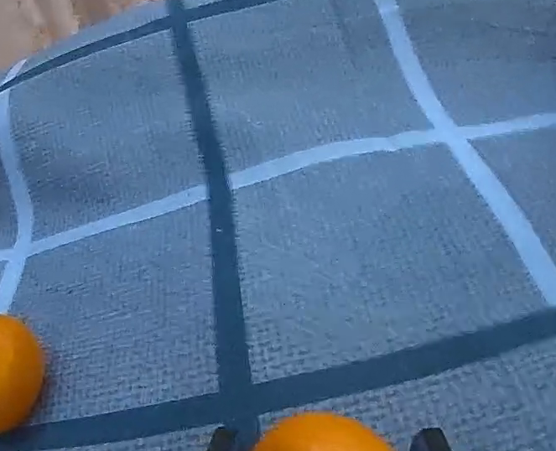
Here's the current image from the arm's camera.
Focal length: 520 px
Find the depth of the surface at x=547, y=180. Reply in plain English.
The estimated depth of the surface at x=547, y=180 from the camera is 0.187 m.
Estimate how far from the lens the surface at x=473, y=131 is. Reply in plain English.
The distance from the camera to the surface at x=473, y=131 comes out to 0.218 m.
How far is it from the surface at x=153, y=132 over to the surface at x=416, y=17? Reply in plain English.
Measured point to point, the surface at x=153, y=132 and the surface at x=416, y=17 are 0.144 m apart.
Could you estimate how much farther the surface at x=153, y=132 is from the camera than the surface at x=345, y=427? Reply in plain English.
Relative to the camera, the surface at x=153, y=132 is deeper than the surface at x=345, y=427 by 0.142 m.
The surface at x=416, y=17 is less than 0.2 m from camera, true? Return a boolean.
false
